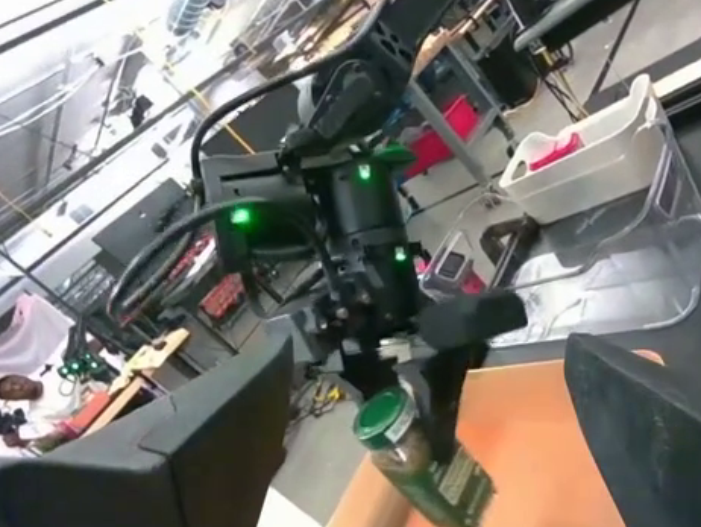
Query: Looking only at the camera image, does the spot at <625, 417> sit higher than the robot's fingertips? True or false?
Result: false
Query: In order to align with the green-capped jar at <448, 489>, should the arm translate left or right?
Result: right
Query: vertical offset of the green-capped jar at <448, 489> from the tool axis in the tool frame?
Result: down 0.189 m
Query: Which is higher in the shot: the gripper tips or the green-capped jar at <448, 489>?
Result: the gripper tips
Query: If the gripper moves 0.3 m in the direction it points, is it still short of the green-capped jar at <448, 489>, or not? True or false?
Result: false
